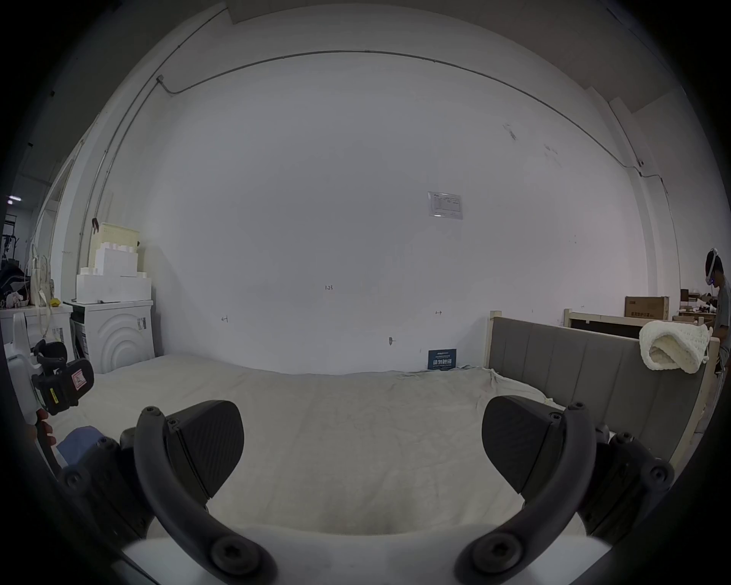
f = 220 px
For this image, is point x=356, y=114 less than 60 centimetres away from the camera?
No
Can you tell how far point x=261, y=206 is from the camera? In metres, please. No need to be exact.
1.12 metres
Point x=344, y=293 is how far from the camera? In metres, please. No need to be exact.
1.15 metres
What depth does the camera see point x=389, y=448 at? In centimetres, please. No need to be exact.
49 centimetres
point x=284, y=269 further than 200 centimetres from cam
No
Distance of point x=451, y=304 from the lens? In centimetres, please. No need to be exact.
118 centimetres
